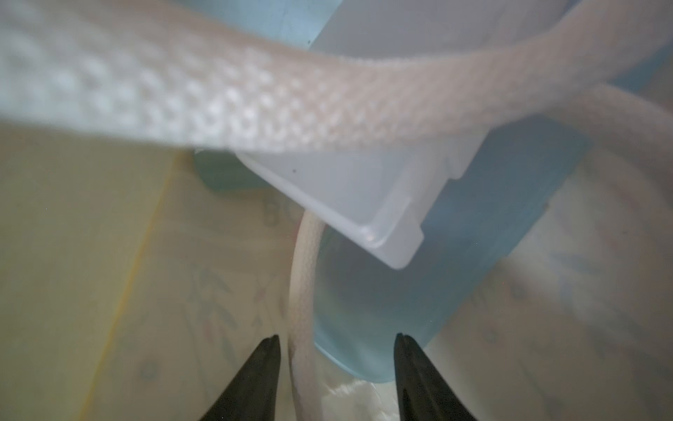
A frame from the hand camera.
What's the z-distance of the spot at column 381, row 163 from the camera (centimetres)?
6.3 centimetres
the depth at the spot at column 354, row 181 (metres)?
0.064 metres
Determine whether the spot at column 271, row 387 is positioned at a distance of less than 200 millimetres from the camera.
Yes
